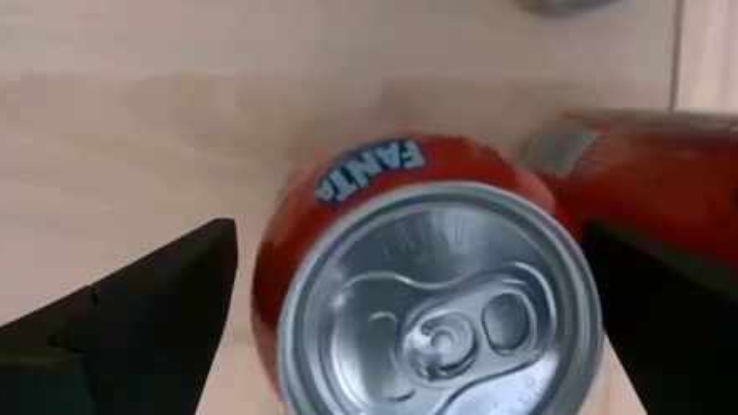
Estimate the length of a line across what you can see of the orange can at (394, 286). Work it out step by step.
Actual size ≈ 5.8 cm
Edges: (253, 286), (593, 286)
Apparent size = 593 - 253 = 340 px
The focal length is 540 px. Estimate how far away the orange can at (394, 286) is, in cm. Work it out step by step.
Depth = focal length * actual size / apparent size = 540 * 5.8 / 340 = 9.2 cm
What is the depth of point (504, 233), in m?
0.088
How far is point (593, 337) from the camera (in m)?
0.089
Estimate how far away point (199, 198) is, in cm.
20.6
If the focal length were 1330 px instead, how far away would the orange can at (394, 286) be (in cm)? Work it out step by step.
Depth = focal length * actual size / apparent size = 1330 * 5.8 / 340 = 22.7 cm
